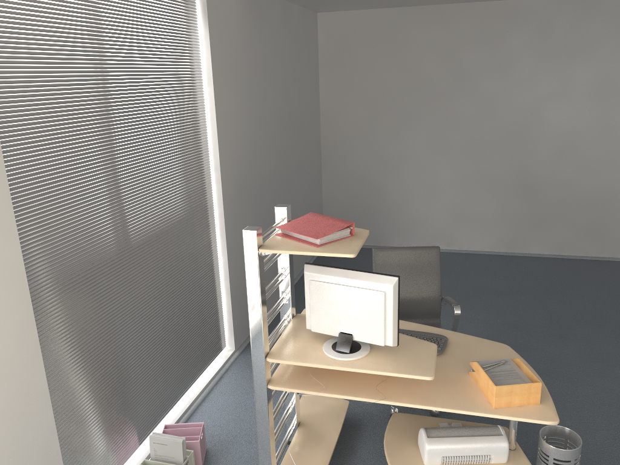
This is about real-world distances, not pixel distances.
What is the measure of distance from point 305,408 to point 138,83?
2304 mm

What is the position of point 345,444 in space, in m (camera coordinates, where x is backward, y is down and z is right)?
(-3.41, 1.35, 0.23)

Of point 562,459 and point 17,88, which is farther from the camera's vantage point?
point 562,459

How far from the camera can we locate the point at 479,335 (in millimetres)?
4756

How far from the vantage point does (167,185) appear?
3.52 metres

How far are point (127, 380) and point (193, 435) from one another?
1.79 feet

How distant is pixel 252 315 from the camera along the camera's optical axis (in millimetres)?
2678

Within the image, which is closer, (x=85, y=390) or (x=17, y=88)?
(x=17, y=88)

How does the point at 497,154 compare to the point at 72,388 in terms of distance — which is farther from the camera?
the point at 497,154

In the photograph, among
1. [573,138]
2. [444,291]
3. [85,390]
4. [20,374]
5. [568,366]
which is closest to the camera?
[20,374]

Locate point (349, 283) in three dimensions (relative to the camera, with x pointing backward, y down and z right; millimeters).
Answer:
(-2702, 254, 197)

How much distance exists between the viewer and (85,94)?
2.72 metres

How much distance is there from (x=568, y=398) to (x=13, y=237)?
3.64 m

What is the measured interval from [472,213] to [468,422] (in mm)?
4027

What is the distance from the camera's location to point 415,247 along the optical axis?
386cm

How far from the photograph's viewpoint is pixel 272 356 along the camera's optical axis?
2741mm

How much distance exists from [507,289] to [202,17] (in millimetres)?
4042

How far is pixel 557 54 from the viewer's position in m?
6.02

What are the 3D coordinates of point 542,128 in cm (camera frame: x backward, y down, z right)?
(-627, -121, 272)

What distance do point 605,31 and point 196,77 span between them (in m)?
4.62

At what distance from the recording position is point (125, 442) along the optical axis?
10.4ft

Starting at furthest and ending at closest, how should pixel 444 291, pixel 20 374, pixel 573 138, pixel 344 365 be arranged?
pixel 573 138, pixel 444 291, pixel 344 365, pixel 20 374

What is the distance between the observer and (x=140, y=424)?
10.9ft
